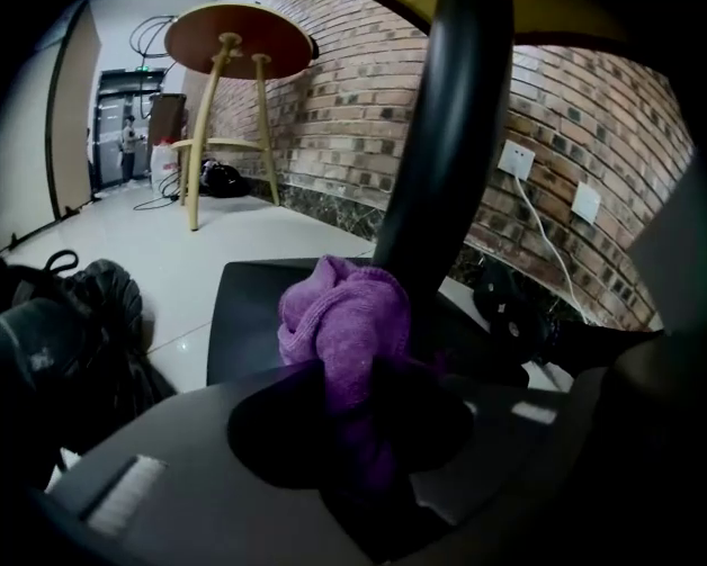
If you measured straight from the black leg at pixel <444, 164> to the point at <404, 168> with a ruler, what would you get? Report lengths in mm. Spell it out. Thirty millimetres
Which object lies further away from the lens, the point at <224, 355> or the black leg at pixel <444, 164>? The point at <224, 355>
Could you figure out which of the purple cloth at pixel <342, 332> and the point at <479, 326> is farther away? The point at <479, 326>
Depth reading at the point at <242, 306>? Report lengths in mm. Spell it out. One hundred eighty-one millimetres
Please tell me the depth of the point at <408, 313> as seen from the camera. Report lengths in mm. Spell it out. One hundred eleven millimetres
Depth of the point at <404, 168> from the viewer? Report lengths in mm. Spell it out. One hundred eleven millimetres
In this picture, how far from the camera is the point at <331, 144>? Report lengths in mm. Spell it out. Five hundred sixty-seven millimetres
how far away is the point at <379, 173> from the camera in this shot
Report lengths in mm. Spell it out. Five hundred twenty-five millimetres
